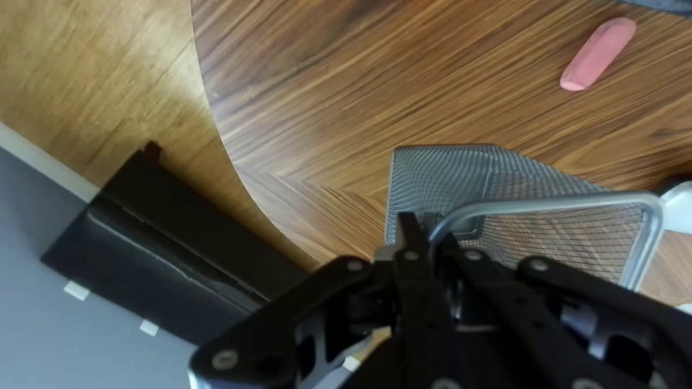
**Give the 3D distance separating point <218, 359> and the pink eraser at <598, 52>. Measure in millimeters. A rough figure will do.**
327

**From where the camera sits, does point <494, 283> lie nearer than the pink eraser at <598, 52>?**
yes

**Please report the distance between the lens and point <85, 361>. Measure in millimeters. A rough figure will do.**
1535

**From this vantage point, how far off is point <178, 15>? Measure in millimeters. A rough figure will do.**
1290

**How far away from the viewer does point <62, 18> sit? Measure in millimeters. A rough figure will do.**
1341

